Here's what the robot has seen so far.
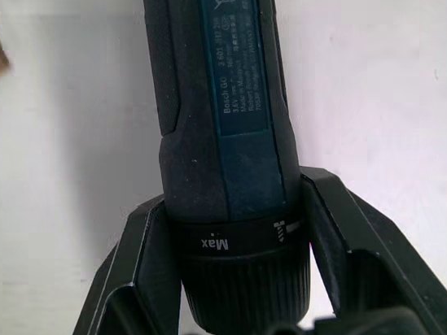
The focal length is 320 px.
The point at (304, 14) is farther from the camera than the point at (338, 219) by 4.8 cm.
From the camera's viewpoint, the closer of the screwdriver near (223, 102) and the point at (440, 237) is the screwdriver near (223, 102).
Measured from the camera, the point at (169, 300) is 7.7 cm away.
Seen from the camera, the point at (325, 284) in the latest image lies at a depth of 7.6 cm.
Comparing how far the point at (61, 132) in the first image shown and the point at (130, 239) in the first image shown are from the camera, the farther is the point at (61, 132) in the first image shown.
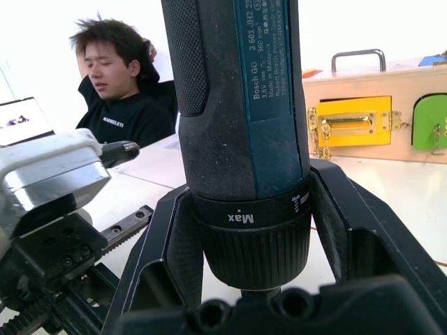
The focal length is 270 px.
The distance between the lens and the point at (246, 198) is 7.2 cm.
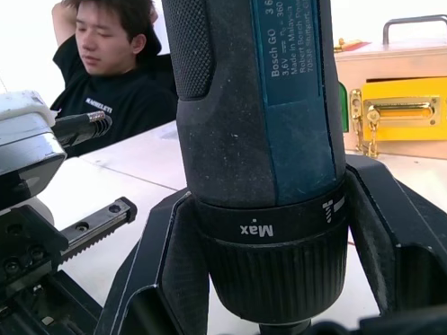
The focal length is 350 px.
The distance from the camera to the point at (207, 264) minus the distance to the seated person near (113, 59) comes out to -81.8 cm.
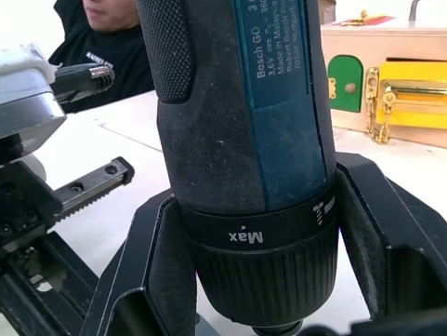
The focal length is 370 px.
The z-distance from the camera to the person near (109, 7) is 86.0 cm.
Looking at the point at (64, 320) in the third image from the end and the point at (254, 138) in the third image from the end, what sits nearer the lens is the point at (254, 138) in the third image from the end.
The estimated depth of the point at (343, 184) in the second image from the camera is 7.2 cm.
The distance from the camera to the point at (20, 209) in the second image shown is 9.4 cm.
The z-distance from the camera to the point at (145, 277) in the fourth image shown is 6.4 cm.
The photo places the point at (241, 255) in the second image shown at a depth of 7.9 cm.
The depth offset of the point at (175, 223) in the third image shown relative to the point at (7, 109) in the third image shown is -2.9 cm.
